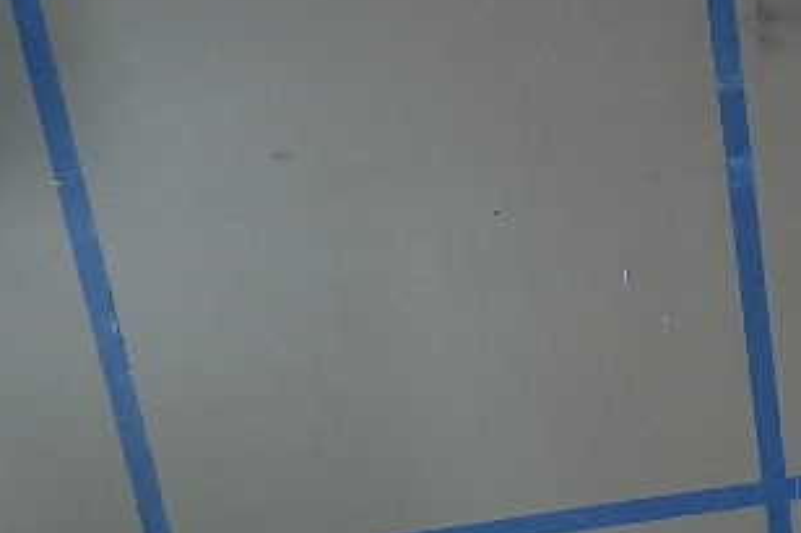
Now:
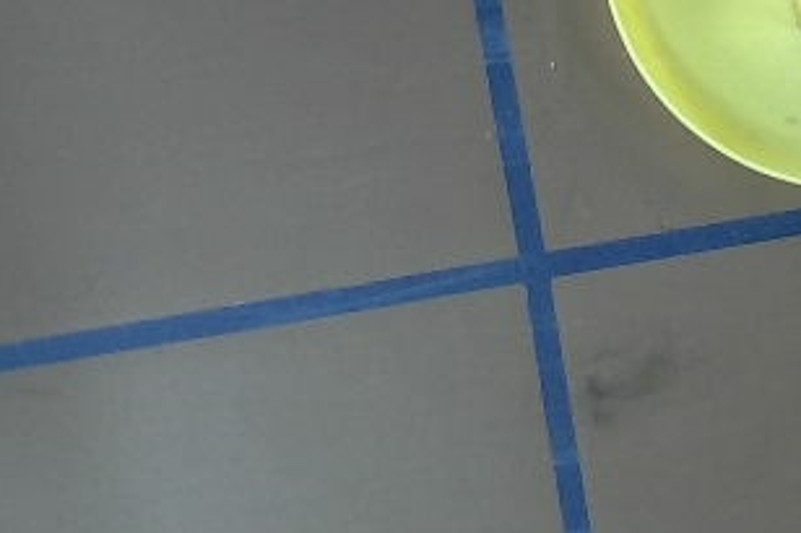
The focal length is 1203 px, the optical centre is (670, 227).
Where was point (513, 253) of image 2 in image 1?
out of view
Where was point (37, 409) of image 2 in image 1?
[192, 10]
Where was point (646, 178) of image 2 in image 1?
out of view
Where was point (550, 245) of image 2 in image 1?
out of view
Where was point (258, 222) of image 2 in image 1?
out of view
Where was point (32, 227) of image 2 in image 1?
out of view
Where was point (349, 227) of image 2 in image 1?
out of view
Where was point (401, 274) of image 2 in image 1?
out of view
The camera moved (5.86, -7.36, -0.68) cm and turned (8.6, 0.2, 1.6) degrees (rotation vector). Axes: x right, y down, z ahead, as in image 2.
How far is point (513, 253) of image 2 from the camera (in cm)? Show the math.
Same point in image 1: out of view, so can't triangulate
Estimated depth ≈ 44.3 cm
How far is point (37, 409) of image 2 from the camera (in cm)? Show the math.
Same point in image 1: (192, 10)
Lens distortion: small
With the camera's turn undone = (192, 10) rotated by (-8.6, -0.2, -1.6) degrees = (191, 206)
Shift in y = 206 - 409 = -203 px
Pixels from centre = 206 - 227 = -21 px
Depth = (focal length × move down - pixels from centre × move ahead) / shift = (1203 × (-7.36) - (-21) × (-0.68)) / (-203) = (-8854.08 - 14.28) / (-203) = -8868.36 / (-203) = 43.7 cm
